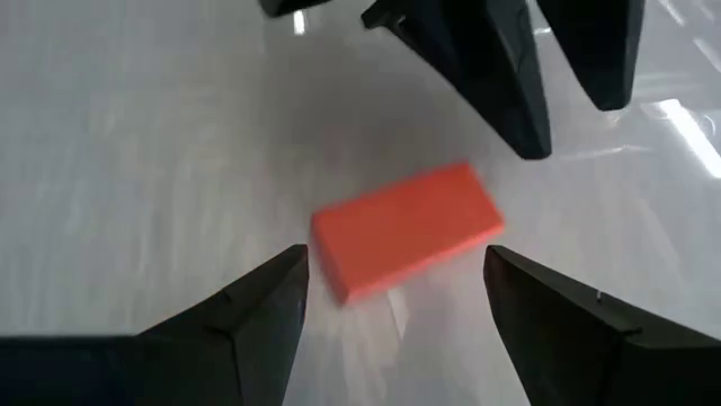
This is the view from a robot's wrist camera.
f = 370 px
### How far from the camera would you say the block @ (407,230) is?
12.8 cm.

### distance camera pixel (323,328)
11.9 cm.

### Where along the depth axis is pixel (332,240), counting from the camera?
12.2 cm.

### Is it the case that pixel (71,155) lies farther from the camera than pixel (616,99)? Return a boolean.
False

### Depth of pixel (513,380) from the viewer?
12.2 cm.

